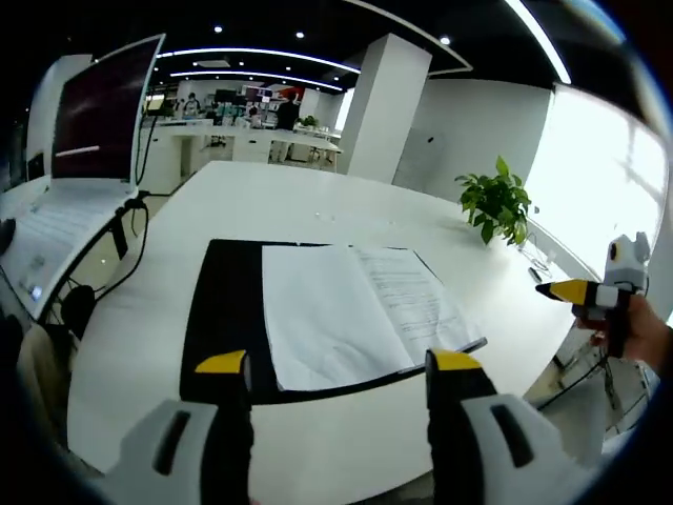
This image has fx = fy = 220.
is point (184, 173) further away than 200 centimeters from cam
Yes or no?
yes

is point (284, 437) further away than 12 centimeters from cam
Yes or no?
yes

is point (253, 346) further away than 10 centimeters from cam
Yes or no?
yes

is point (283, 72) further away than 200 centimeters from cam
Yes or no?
yes

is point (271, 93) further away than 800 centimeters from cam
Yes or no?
no

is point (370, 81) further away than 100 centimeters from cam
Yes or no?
yes

